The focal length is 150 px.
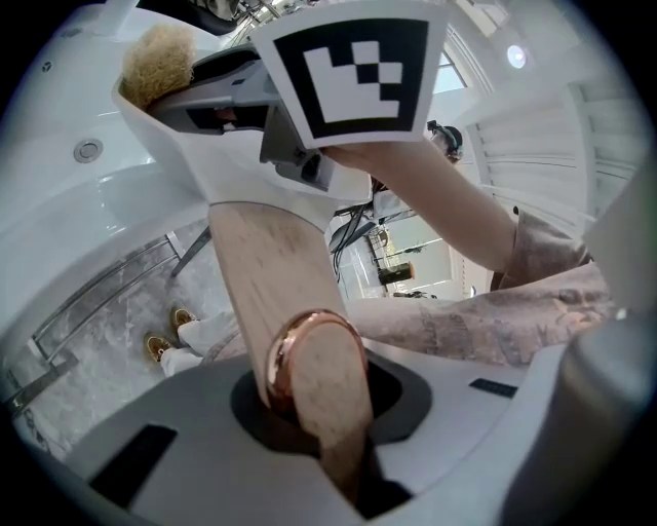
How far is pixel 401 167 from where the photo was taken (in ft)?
0.330

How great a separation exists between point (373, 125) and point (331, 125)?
20 mm

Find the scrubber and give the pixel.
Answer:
[159,61]

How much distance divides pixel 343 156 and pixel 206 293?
0.972 m

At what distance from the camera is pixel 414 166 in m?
0.097

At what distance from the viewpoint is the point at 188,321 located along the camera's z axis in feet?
1.859

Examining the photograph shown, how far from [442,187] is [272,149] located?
13.0cm

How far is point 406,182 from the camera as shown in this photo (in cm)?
10.8

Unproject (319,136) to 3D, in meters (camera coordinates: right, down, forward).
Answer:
(-0.004, -0.064, 0.065)

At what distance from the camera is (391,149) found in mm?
93

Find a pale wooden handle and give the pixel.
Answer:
(269, 272)

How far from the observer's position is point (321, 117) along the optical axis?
2.18 inches

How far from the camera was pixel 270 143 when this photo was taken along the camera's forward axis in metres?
0.075

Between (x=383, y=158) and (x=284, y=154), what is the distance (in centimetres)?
7.1

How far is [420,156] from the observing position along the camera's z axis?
93 mm

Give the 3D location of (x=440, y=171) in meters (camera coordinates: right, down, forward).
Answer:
(0.090, -0.073, 0.097)
